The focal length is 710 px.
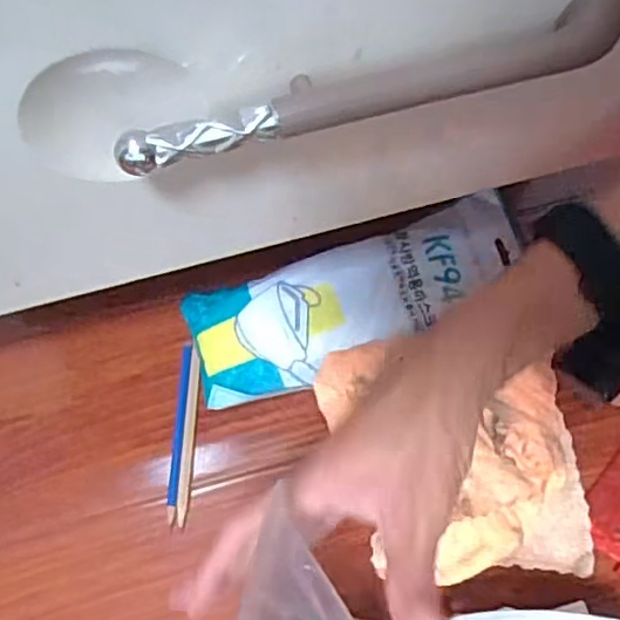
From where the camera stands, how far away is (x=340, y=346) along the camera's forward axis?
503mm

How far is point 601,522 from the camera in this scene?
1.451 feet

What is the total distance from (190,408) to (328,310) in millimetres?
120

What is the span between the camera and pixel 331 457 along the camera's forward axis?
32.6 cm

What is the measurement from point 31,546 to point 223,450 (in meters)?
0.137

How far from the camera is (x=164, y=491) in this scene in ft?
1.558

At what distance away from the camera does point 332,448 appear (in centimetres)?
32.9

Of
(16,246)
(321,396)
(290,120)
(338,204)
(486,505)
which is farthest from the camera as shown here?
(321,396)

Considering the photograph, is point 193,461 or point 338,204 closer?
point 338,204

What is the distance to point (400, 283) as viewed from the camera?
0.515m

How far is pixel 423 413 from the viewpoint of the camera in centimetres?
32.3

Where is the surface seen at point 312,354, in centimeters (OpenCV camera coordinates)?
(0.2, 3.2, 49.9)

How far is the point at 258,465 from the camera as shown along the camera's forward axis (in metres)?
0.482

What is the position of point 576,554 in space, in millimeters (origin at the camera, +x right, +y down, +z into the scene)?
(167, 154, 437)

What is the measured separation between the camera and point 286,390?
1.620 ft

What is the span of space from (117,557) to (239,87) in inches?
12.58

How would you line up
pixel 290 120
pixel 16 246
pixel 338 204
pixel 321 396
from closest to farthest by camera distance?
1. pixel 290 120
2. pixel 16 246
3. pixel 338 204
4. pixel 321 396

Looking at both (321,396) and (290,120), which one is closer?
(290,120)

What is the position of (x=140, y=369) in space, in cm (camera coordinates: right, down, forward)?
(-12.3, 4.4, 51.7)

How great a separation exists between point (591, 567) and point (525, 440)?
88 millimetres

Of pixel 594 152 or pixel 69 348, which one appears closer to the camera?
pixel 594 152

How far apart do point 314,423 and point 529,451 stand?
0.145 meters
